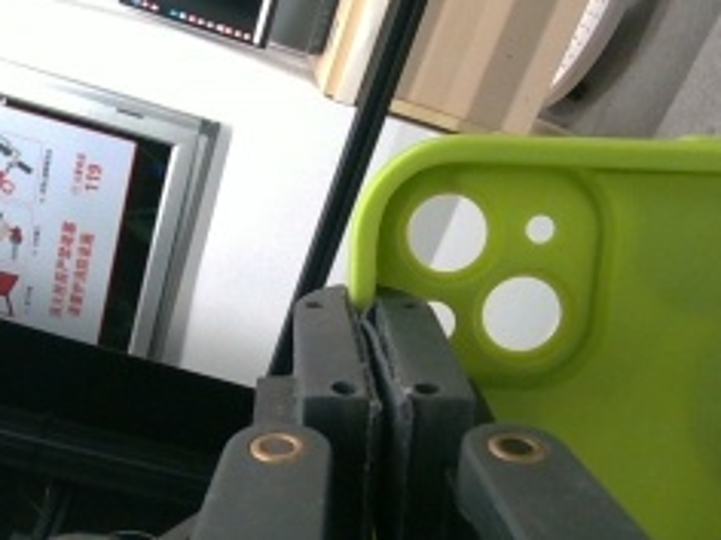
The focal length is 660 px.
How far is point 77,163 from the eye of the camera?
1.233 meters

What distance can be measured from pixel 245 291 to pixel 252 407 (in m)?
0.263

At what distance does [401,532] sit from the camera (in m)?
0.077

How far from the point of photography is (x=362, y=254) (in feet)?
0.318

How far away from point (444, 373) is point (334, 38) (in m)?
1.315

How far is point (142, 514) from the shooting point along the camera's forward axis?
115.3cm

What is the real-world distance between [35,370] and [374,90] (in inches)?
31.36

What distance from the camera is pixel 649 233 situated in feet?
0.317

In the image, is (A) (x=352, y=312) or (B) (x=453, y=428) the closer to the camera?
(B) (x=453, y=428)

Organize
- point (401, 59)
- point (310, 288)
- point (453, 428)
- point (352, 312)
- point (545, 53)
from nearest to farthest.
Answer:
point (453, 428), point (352, 312), point (401, 59), point (310, 288), point (545, 53)

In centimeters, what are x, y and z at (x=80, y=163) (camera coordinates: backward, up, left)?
(-123.4, 20.7, 54.0)

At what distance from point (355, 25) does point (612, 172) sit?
48.00 inches

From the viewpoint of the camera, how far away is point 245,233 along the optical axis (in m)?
1.344

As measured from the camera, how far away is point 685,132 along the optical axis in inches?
58.91

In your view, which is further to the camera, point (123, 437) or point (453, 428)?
point (123, 437)

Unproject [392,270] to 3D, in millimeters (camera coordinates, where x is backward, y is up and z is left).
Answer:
(-100, 0, -5)

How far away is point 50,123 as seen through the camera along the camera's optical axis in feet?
3.938

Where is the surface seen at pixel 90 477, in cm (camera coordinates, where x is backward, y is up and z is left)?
(-112.3, -37.3, 48.5)

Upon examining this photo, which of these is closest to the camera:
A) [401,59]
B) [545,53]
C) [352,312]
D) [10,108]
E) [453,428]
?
[453,428]

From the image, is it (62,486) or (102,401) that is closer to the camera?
(62,486)

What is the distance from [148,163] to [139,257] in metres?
0.199

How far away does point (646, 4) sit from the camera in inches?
69.95

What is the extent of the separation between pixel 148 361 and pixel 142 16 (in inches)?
30.88
